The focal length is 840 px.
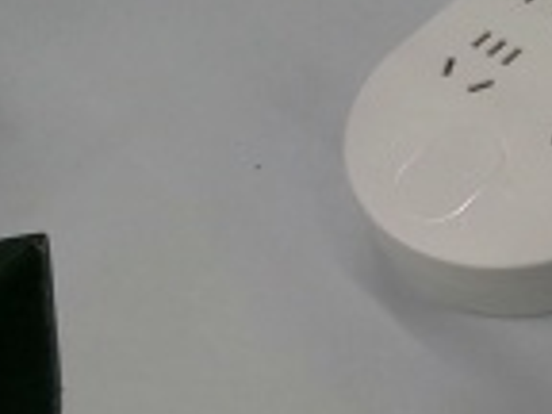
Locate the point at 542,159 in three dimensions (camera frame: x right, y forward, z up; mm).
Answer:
(74, 223, 13)

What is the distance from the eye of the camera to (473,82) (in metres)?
0.246

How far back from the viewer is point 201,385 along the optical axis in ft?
0.844

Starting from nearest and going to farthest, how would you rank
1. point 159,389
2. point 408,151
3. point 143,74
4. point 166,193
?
1. point 408,151
2. point 159,389
3. point 166,193
4. point 143,74

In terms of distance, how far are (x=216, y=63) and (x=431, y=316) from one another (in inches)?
5.76

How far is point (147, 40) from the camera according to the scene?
0.358m

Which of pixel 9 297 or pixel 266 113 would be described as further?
pixel 266 113

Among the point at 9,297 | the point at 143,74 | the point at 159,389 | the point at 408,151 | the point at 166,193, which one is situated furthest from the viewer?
the point at 143,74

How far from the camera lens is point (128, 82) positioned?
346mm

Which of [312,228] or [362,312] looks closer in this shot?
[362,312]

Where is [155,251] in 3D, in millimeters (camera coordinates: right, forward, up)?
(-40, 293, -15)

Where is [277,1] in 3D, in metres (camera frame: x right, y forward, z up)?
(0.002, 0.344, 0.084)

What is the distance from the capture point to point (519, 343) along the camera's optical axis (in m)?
0.228

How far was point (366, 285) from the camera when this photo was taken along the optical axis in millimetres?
256

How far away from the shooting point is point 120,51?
1.180ft

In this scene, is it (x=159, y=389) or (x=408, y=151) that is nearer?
(x=408, y=151)

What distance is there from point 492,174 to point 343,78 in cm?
9.7

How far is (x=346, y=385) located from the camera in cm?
24.0

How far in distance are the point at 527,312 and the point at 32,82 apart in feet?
0.779

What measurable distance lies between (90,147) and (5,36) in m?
0.096

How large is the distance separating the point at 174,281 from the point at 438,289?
3.64 inches

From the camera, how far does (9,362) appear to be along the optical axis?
3.32 inches

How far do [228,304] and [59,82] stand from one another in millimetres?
145
